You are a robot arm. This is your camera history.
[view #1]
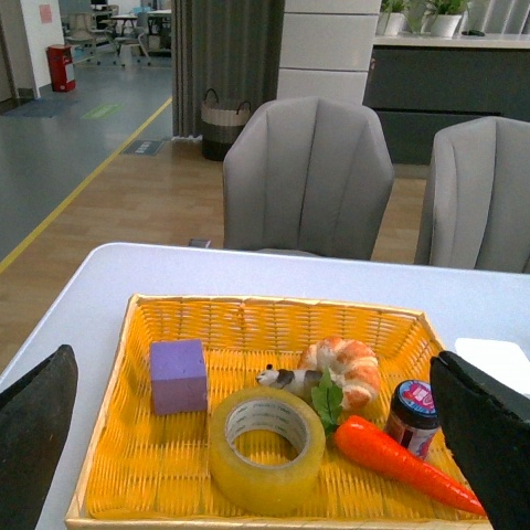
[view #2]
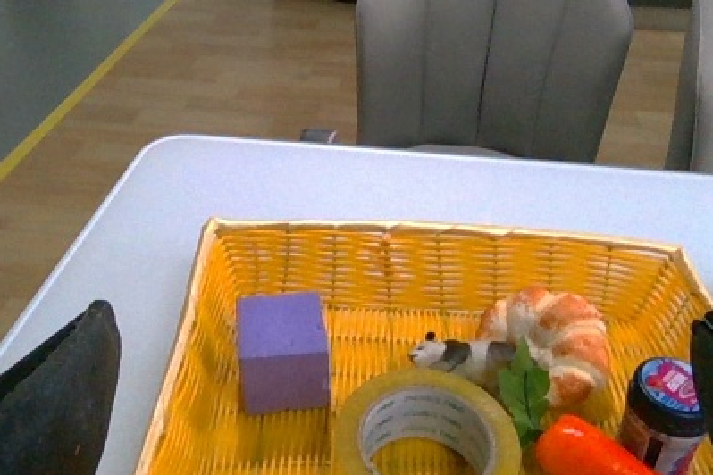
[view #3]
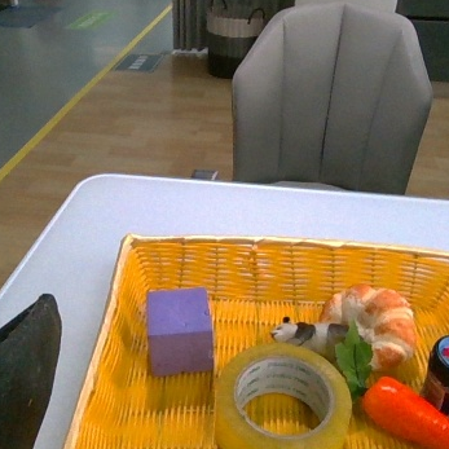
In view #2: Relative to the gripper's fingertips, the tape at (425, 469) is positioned 5 cm right, 32 cm down and 23 cm forward.
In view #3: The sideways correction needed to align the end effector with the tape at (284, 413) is 5 cm right.
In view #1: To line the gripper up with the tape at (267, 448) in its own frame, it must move 32 cm down.
